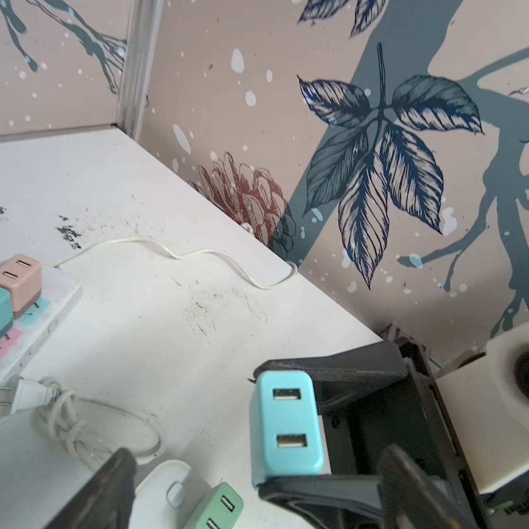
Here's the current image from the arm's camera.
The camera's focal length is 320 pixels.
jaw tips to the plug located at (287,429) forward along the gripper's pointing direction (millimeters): 31
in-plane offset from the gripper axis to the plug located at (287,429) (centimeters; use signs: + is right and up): (+1.5, -2.5)
